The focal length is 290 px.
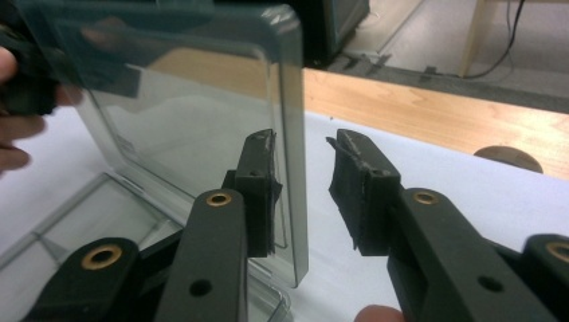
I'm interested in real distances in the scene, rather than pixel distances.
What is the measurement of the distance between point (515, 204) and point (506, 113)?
128 millimetres

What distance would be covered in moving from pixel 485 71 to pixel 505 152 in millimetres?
1398

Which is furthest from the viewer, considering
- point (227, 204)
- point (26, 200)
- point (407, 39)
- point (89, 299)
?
point (407, 39)

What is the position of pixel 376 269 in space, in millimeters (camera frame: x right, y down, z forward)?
(60, 71, 190)

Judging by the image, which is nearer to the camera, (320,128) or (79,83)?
(79,83)

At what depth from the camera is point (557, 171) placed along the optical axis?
23.1cm

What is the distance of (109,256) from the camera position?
0.202 ft

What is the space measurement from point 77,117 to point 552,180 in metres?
0.529

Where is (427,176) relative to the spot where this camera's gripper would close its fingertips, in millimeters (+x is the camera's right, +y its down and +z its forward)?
(104, 6, 117)

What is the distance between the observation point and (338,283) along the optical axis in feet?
0.620

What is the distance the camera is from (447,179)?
0.224 metres

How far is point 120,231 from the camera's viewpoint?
8.51 inches

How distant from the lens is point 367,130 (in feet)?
0.904

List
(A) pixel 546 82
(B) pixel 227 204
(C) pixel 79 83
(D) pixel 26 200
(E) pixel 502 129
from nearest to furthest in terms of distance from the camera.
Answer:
(B) pixel 227 204 < (C) pixel 79 83 < (E) pixel 502 129 < (D) pixel 26 200 < (A) pixel 546 82

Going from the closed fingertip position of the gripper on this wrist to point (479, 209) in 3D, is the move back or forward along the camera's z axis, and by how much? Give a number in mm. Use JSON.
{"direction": "forward", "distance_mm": 89}

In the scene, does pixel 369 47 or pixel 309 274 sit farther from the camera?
pixel 369 47

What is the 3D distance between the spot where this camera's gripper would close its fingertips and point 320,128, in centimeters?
18.4

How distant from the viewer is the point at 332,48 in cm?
152.6

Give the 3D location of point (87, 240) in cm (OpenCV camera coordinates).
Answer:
(-13.7, 5.6, 20.3)

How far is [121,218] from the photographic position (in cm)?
21.9

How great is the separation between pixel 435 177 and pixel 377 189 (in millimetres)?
176

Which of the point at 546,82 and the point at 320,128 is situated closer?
the point at 320,128

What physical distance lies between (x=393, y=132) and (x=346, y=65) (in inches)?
58.49

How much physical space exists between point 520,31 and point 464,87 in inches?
22.46

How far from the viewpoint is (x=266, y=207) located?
0.078 meters

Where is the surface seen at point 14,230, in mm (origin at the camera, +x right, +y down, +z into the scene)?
(-264, 68, 284)

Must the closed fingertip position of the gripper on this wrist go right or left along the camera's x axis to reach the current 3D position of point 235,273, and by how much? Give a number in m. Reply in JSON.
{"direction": "left", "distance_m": 0.017}
